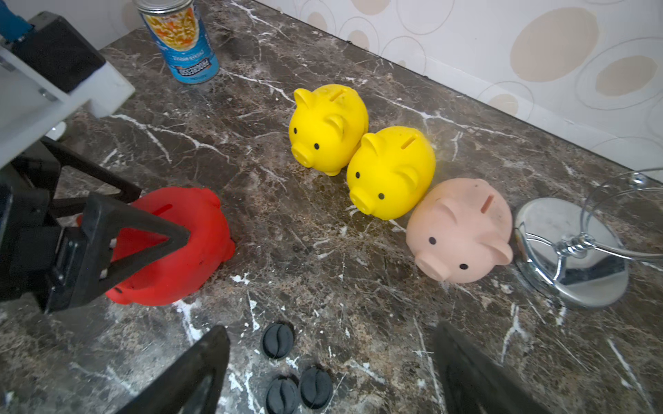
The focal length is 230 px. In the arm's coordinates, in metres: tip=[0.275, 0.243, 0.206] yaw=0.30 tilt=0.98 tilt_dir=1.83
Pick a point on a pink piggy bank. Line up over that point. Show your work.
Pink piggy bank: pixel (460, 229)
Spot straight below the gripper: (321, 343)
Error right in the picture ≈ 0.132 m
Error up in the picture ≈ 0.090 m
Picture right, in the arm's axes = (cos(yaw), sin(yaw)) = (cos(0.30), sin(0.30)) = (0.955, 0.296)
Picture up, in the arm's axes = (-sin(yaw), cos(yaw)) = (-0.296, 0.955)
Move = error right × picture right + error up × picture up = 0.132 × (0.955, 0.296) + 0.090 × (-0.296, 0.955) = (0.099, 0.125) m
Goal = tip + move = (0.275, 0.243) + (0.099, 0.125) = (0.374, 0.368) m
Distance to move = √(0.099² + 0.125²) = 0.159 m
Lined up already (within 0.02 m)? 0.159 ≥ 0.02, so no
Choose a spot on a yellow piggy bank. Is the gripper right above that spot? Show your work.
Yellow piggy bank: pixel (328, 129)
Spot straight below the gripper: (321, 343)
Error right in the picture ≈ 0.001 m
Error up in the picture ≈ 0.210 m
Picture right, in the arm's axes = (cos(yaw), sin(yaw)) = (cos(0.30), sin(0.30)) = (0.955, 0.296)
Picture up, in the arm's axes = (-sin(yaw), cos(yaw)) = (-0.296, 0.955)
Move = error right × picture right + error up × picture up = 0.001 × (0.955, 0.296) + 0.210 × (-0.296, 0.955) = (-0.061, 0.201) m
Goal = tip + move = (0.275, 0.243) + (-0.061, 0.201) = (0.214, 0.444) m
Distance to move = √((-0.061)² + 0.201²) = 0.210 m
Lined up (within 0.02 m)? 0.210 ≥ 0.02, so no
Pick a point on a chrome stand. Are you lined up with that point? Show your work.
Chrome stand: pixel (570, 250)
Spot straight below the gripper: (321, 343)
Error right in the picture ≈ 0.326 m
Error up in the picture ≈ 0.101 m
Picture right, in the arm's axes = (cos(yaw), sin(yaw)) = (cos(0.30), sin(0.30)) = (0.955, 0.296)
Picture up, in the arm's axes = (-sin(yaw), cos(yaw)) = (-0.296, 0.955)
Move = error right × picture right + error up × picture up = 0.326 × (0.955, 0.296) + 0.101 × (-0.296, 0.955) = (0.281, 0.193) m
Goal = tip + move = (0.275, 0.243) + (0.281, 0.193) = (0.556, 0.436) m
Distance to move = √(0.281² + 0.193²) = 0.341 m
Lined up (within 0.02 m)? 0.341 ≥ 0.02, so no
